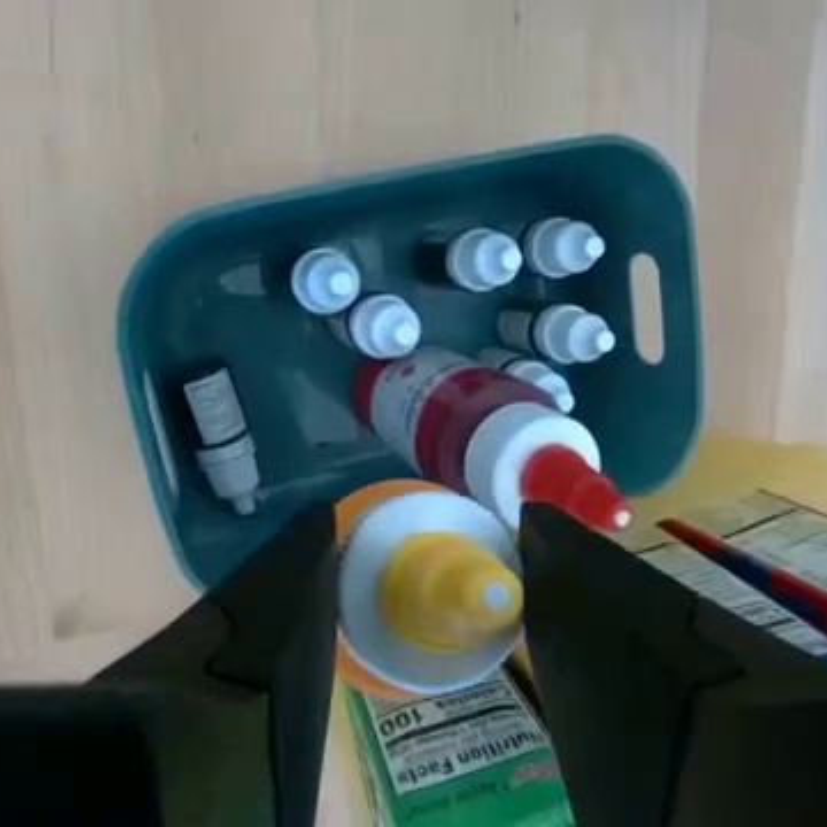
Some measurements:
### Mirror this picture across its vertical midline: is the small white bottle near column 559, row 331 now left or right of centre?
Left.

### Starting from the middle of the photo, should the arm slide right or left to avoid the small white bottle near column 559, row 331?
Left.

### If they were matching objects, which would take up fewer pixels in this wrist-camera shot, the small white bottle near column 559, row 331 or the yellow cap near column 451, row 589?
The small white bottle.

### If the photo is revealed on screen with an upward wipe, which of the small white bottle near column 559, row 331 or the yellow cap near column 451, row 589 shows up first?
The yellow cap.

